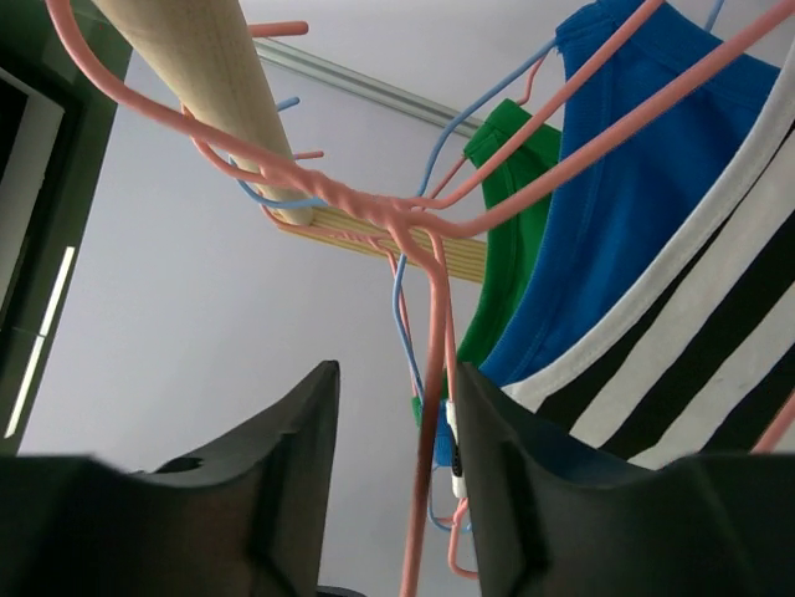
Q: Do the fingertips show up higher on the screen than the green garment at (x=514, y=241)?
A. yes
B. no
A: B. no
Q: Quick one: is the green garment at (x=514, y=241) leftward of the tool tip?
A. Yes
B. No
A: B. No
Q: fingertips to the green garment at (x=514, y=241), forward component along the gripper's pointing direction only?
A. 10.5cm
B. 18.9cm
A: B. 18.9cm
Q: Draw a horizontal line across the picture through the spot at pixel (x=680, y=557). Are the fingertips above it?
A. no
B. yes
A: B. yes
